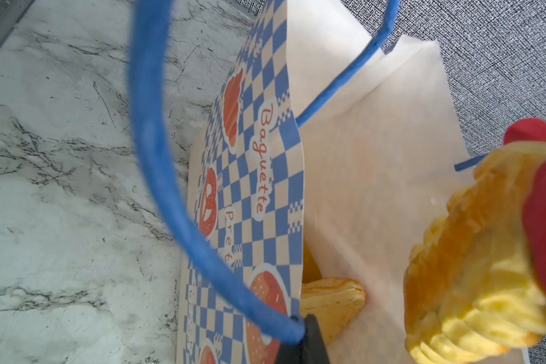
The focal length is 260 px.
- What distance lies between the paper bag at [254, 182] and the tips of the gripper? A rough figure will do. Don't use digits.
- two inches
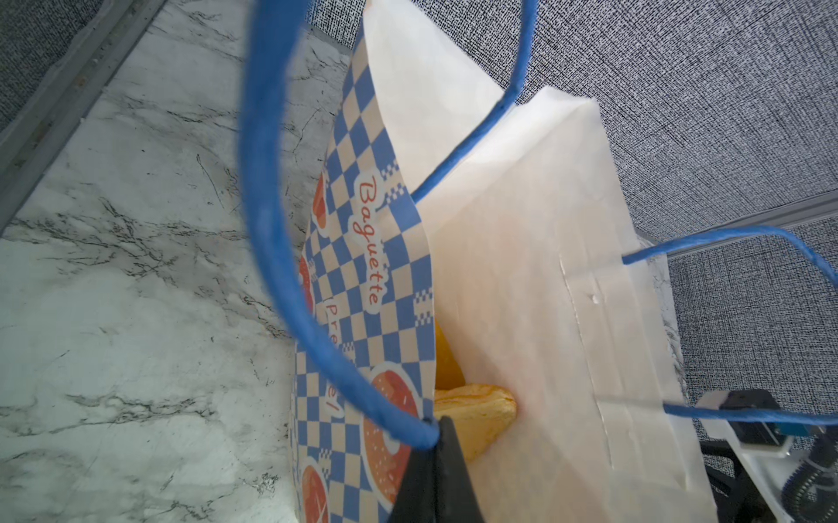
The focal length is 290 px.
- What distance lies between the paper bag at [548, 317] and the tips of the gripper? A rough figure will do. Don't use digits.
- five inches
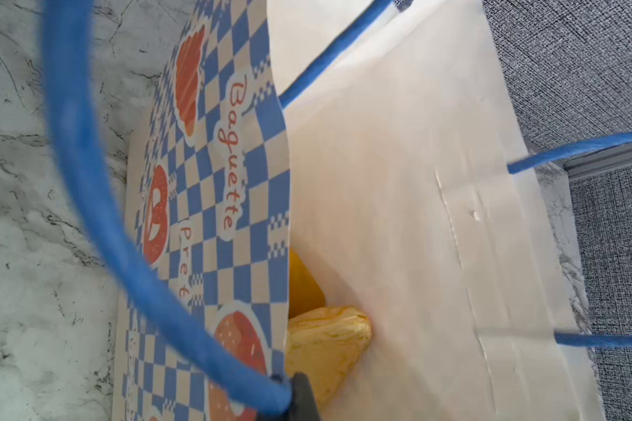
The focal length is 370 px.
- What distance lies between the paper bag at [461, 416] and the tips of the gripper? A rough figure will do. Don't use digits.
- five inches
